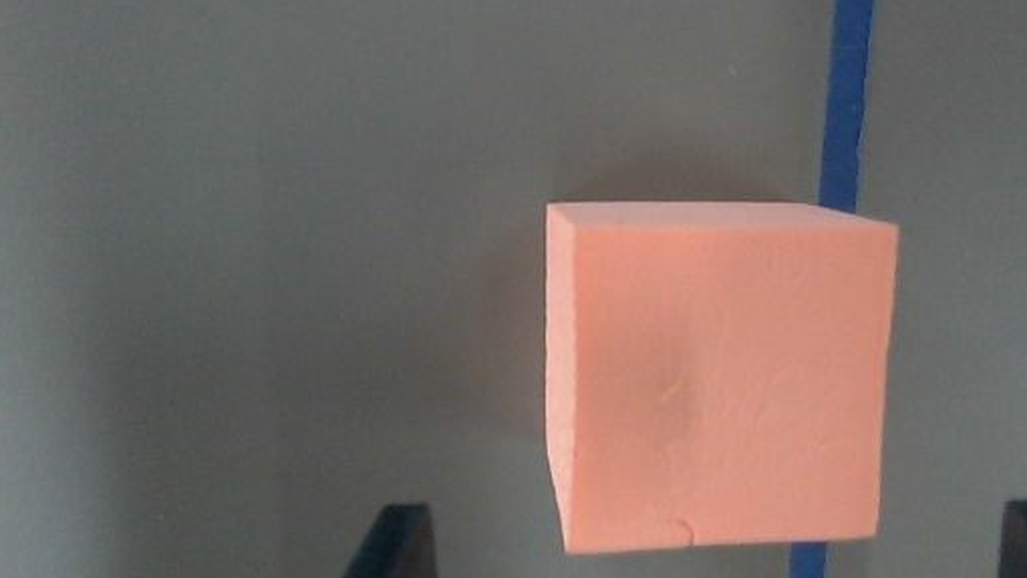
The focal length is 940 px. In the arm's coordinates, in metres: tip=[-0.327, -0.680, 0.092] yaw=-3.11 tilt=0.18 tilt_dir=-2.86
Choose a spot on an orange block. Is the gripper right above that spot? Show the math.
Orange block: pixel (717, 333)
Where the gripper would land: (693, 492)
Offset right in the image ~ 0.004 m
Offset up in the image ~ 0.031 m
Image right, in the arm's axes = (cos(yaw), sin(yaw)) = (cos(-3.11), sin(-3.11)) = (-1.000, -0.032)
Image up, in the arm's axes = (-sin(yaw), cos(yaw)) = (0.032, -1.000)
Move = offset right * image right + offset up * image up = 0.004 * (-1.000, -0.032) + 0.031 * (0.032, -1.000) = (-0.003, -0.031) m
Target = tip + move = (-0.327, -0.680) + (-0.003, -0.031) = (-0.330, -0.711) m
Length of the move = sqrt((-0.003)**2 + (-0.031)**2) = 0.031 m
Lined up (within 0.02 m)? 0.031 >= 0.02, so no
